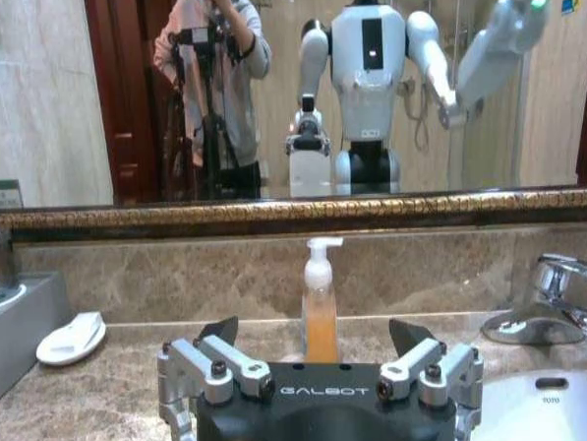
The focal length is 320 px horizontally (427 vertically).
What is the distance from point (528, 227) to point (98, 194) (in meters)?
1.283

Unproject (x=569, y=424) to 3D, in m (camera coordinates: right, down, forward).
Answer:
(0.340, 0.189, 0.387)

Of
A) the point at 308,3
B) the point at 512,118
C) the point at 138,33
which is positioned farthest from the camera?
the point at 308,3

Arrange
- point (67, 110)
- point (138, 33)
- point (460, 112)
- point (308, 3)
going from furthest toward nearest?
point (308, 3) > point (138, 33) > point (67, 110) > point (460, 112)

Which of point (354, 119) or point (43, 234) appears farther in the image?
point (354, 119)

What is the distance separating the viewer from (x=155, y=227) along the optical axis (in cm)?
55.8

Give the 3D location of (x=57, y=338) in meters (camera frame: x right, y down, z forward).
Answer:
(-0.385, 0.144, 0.525)

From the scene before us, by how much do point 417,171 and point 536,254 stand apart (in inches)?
93.64

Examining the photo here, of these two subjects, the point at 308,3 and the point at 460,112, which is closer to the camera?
the point at 460,112

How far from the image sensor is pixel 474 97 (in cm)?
69.0

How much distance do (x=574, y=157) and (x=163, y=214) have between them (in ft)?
6.483

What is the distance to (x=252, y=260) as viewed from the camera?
0.564 m

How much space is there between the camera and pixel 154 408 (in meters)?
0.431

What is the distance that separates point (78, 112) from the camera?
3.488ft

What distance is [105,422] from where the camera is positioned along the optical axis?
0.412m

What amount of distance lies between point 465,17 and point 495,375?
2.675m

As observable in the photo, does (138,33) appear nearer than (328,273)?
No

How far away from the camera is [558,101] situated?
168.1cm

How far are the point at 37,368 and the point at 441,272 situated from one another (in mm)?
678

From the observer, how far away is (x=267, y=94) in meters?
2.826

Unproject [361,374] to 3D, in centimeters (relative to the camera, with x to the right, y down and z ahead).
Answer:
(2.6, 4.4, 12.2)

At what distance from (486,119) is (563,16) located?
2.166 feet

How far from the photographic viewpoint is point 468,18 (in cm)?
245.7
